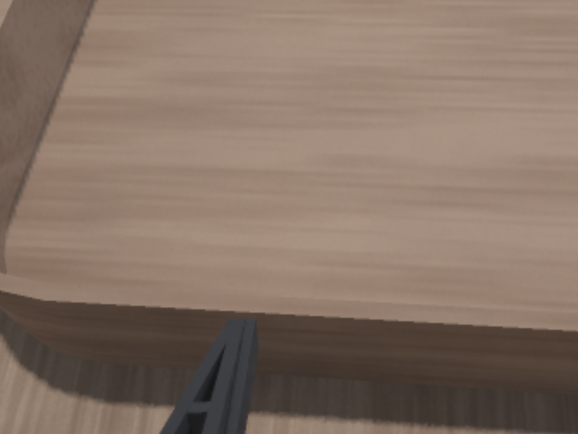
What is the true 3D distance from the point at <245, 269> to the point at <286, 352>? Tell me briefly. -> Close to 3.6 cm.
In this photo, does the point at <245, 269> lie less than 10 cm from the point the shot was taken from? -> Nope
Depth reading at the point at <365, 58>? Tell me briefly. -> Depth: 26.5 cm.
So how far away from us is the point at <306, 125> in this picture? Answer in a sentence. -> The camera is 25.5 cm from the point at <306, 125>.
I'd like the distance from the camera to the point at <332, 130>. Answer in a sentence. -> I'd estimate 25.3 cm.
Give me the depth of the point at <368, 185>. Tell me briefly. -> Roughly 24.0 cm from the viewpoint.
